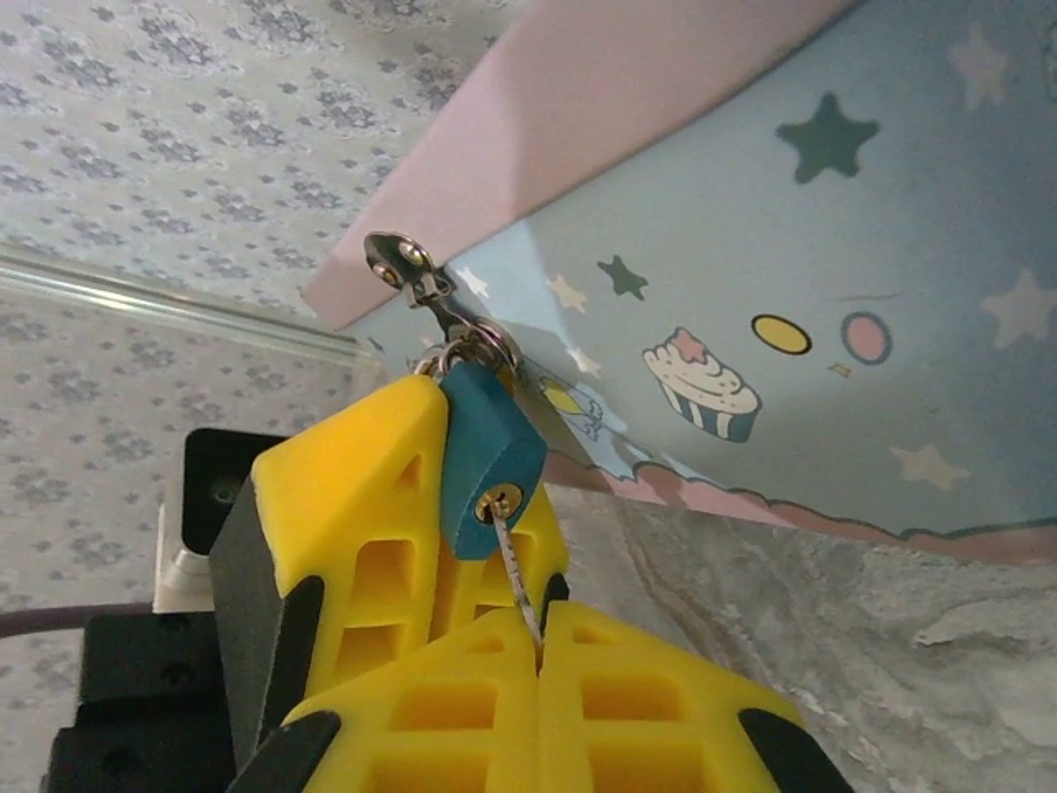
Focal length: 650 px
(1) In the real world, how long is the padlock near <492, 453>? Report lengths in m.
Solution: 0.030 meters.
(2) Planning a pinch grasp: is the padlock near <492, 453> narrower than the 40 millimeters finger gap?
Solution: Yes.
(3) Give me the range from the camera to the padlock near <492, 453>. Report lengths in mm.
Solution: 101 millimeters.
